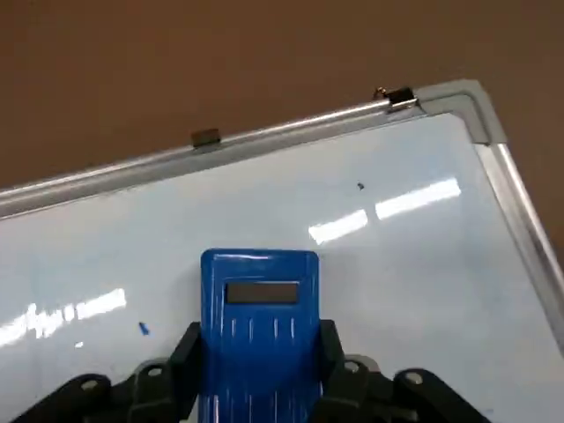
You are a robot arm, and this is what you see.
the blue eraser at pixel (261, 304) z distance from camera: 13.9 centimetres.
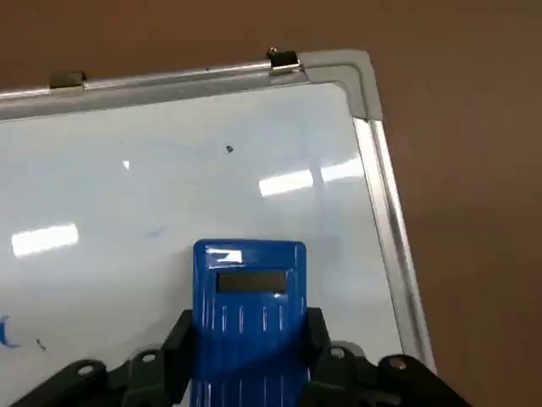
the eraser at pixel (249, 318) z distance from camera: 13.8 centimetres.
